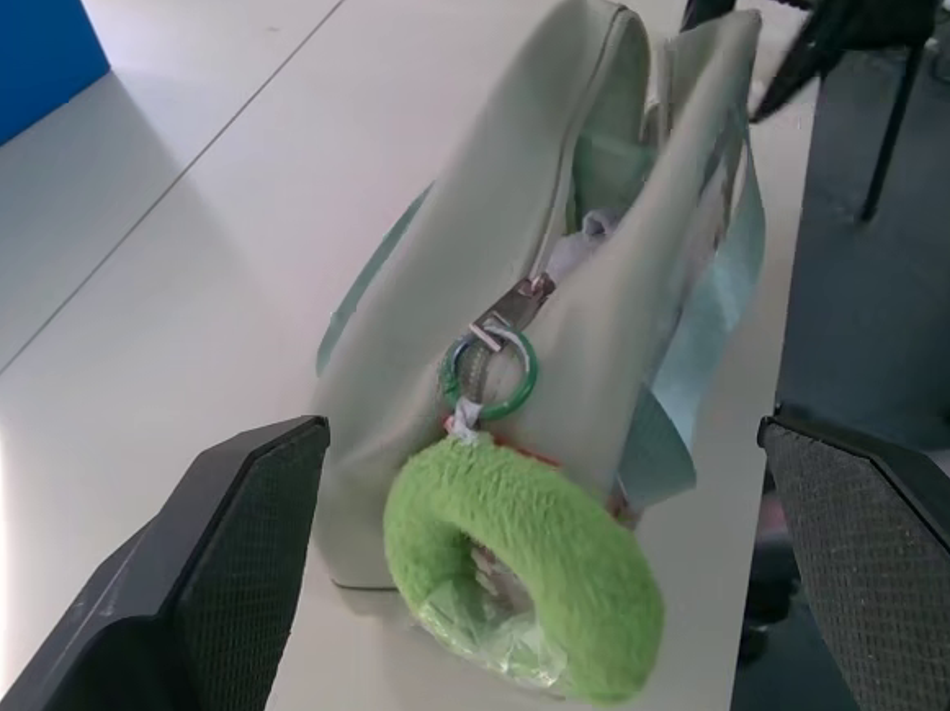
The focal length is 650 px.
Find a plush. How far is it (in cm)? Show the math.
Pixel: (460, 492)
Edge pixels: (391, 490), (659, 633)
Apparent size = √((659 - 391)² + (633 - 490)²) = 304 px
Actual size ≈ 6.6 cm
Distance = focal length × actual size / apparent size = 650 × 6.6 / 304 = 14.1 cm
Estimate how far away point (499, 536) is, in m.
0.133
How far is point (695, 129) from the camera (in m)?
0.199
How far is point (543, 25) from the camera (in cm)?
23.1
